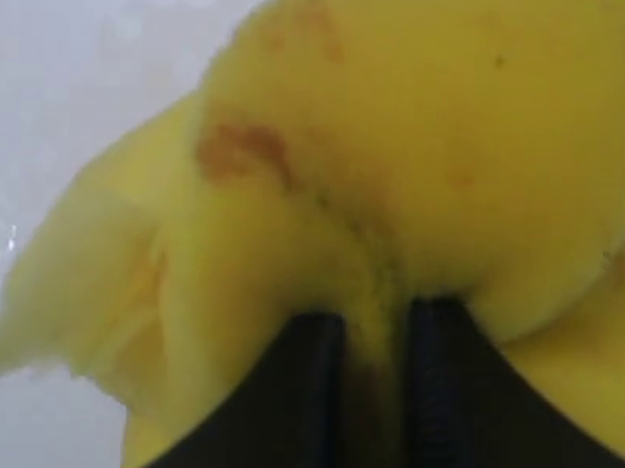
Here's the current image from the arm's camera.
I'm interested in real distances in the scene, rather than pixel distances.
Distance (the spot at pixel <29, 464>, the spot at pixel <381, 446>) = 84 millimeters
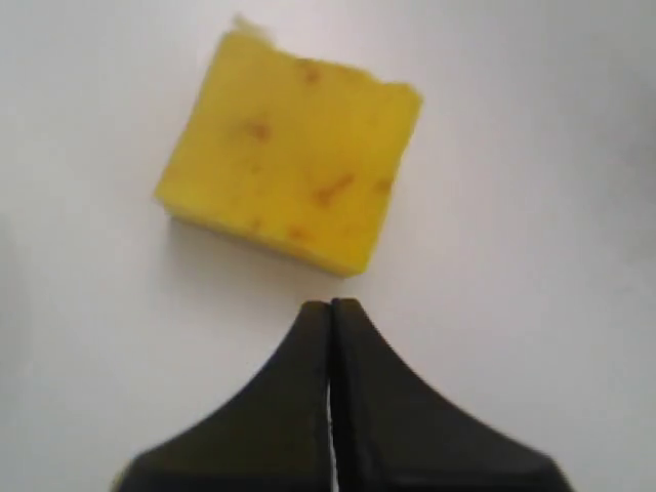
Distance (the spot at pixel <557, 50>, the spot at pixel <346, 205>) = 224 millimeters
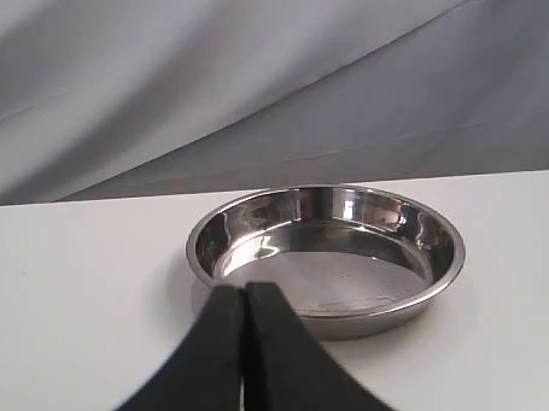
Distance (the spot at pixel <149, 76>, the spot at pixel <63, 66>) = 149 millimeters
